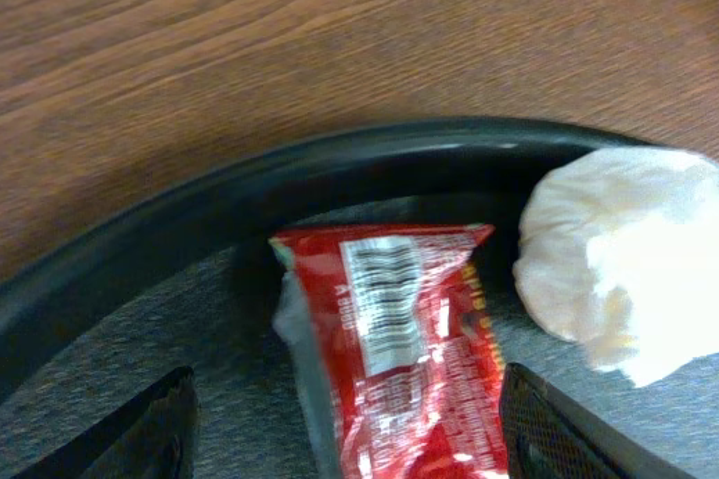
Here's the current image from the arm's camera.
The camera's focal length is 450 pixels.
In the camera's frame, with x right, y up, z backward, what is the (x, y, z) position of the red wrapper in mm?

(7, -11, -105)

